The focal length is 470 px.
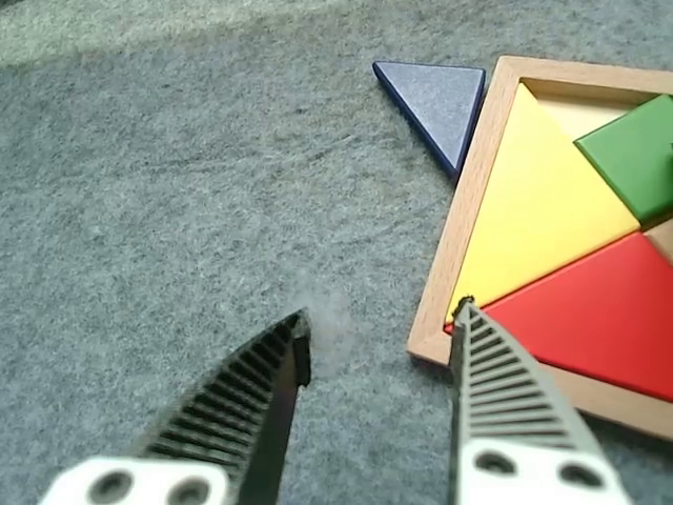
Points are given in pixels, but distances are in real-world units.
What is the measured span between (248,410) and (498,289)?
95 mm

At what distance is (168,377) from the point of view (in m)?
0.186

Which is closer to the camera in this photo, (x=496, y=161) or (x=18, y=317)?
(x=496, y=161)

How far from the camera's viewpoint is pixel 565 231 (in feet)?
0.502

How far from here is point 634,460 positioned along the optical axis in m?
0.135

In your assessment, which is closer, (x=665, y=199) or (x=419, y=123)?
(x=665, y=199)

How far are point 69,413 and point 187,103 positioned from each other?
15.0cm

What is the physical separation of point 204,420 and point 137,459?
1.4cm

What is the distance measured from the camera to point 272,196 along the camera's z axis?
20.3 centimetres

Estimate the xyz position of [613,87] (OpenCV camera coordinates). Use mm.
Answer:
(98, -58, 168)

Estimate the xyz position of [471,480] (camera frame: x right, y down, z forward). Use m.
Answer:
(0.022, 0.036, 0.076)

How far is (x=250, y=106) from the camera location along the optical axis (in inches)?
8.85

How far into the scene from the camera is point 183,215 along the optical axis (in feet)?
0.699

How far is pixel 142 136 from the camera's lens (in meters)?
0.238

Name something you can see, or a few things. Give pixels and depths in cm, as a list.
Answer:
- yellow triangle [536,211]: 15.8 cm

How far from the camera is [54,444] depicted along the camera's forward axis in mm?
190

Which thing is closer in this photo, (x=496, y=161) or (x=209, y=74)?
(x=496, y=161)
